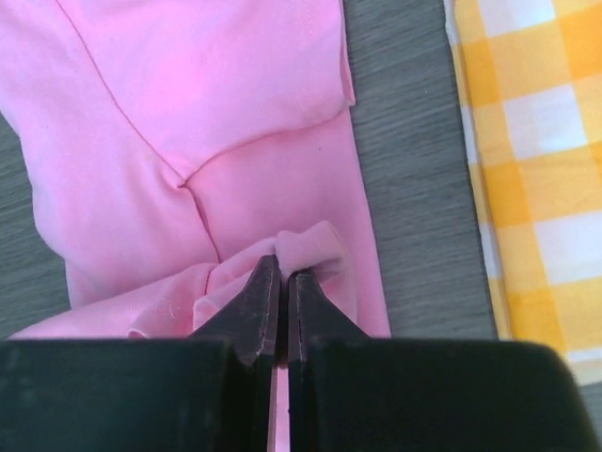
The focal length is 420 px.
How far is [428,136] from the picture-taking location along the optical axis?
0.19 metres

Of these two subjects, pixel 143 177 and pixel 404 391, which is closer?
pixel 404 391

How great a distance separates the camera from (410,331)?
19.5 centimetres

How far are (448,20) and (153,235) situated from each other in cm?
17.5

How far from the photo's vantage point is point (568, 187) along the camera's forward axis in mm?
164

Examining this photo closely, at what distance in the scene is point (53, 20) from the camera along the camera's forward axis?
0.751ft

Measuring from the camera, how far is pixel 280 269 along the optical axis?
131 millimetres

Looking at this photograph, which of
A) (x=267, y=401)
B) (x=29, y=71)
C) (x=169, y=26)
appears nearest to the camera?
(x=267, y=401)

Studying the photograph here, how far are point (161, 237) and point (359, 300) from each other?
0.11 meters

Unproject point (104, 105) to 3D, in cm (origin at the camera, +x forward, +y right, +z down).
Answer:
(22.3, -10.7, -6.5)

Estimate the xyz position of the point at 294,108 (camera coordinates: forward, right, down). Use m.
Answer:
(0.190, -0.003, -0.054)

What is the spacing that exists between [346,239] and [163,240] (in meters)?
0.10

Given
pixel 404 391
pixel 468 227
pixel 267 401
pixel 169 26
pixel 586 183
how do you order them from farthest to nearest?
pixel 169 26 → pixel 468 227 → pixel 586 183 → pixel 267 401 → pixel 404 391

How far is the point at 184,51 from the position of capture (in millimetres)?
208

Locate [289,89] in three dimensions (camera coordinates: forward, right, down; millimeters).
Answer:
(190, -5, -62)

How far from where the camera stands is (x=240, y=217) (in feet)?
0.70

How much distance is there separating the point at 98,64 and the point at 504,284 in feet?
0.76

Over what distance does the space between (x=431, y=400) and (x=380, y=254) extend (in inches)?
6.60

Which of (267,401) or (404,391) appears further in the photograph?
(267,401)

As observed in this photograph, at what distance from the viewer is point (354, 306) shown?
179 mm

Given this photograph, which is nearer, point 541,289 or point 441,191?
point 541,289

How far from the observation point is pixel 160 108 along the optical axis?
0.21m

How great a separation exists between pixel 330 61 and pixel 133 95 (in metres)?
0.11
